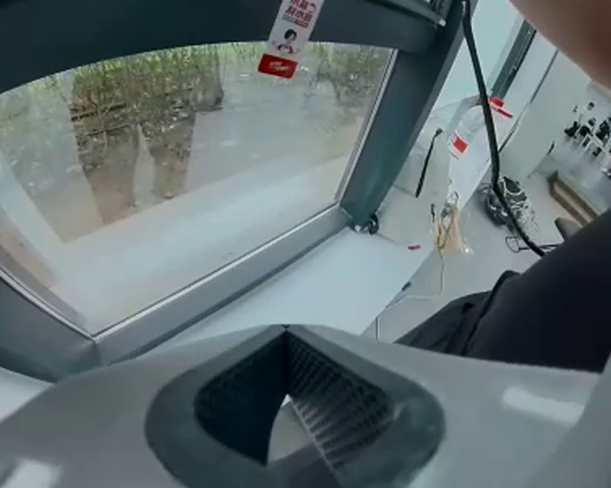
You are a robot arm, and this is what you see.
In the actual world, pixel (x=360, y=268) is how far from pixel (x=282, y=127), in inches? 20.8 inches or so.
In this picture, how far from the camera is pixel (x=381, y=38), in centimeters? Estimated at 29.9 centimeters.
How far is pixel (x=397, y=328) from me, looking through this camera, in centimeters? About 115.0 centimeters.
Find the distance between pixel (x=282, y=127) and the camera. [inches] 18.4 inches from the camera.
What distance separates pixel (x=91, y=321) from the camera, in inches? Looks like 17.2 inches.
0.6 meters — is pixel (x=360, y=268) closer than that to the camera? No.
